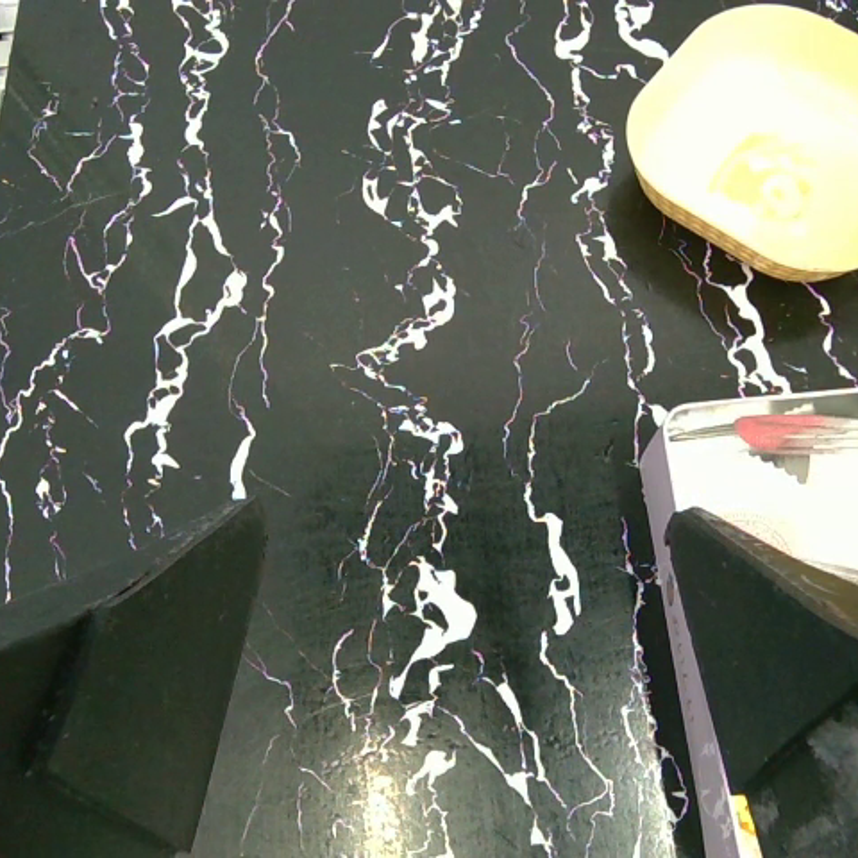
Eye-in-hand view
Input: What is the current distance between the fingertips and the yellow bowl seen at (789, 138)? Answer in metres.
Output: It's 0.331 m.
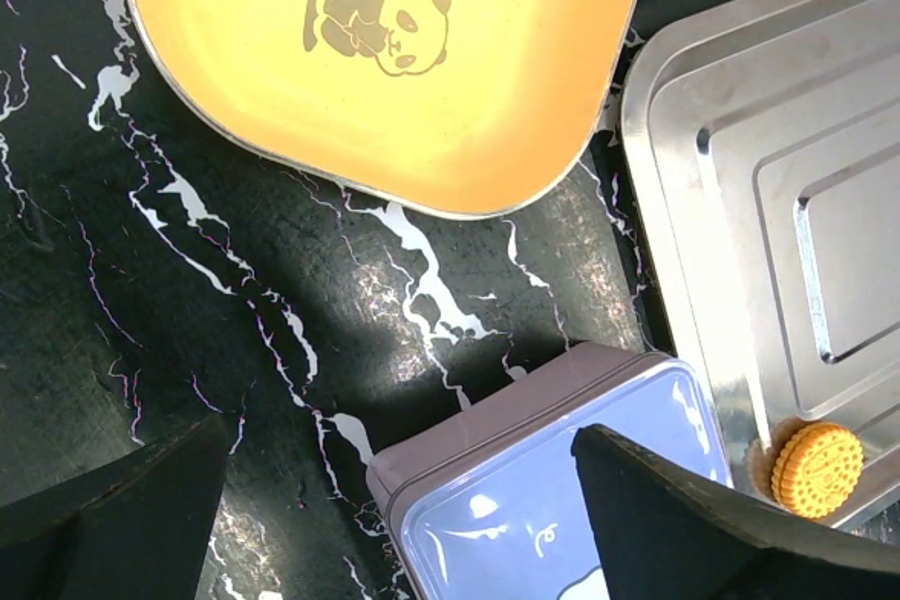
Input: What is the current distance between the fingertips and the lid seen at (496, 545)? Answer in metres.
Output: It's 0.062 m.
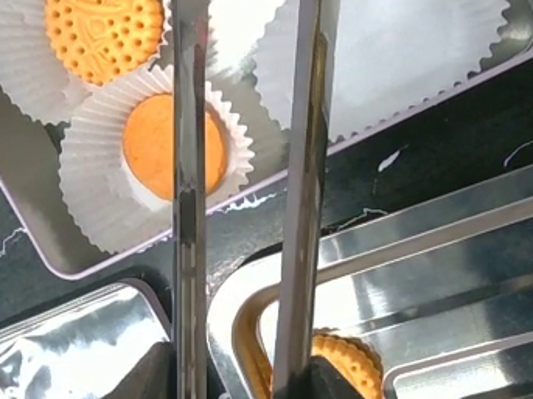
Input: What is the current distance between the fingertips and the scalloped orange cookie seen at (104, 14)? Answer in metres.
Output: It's 0.154 m.
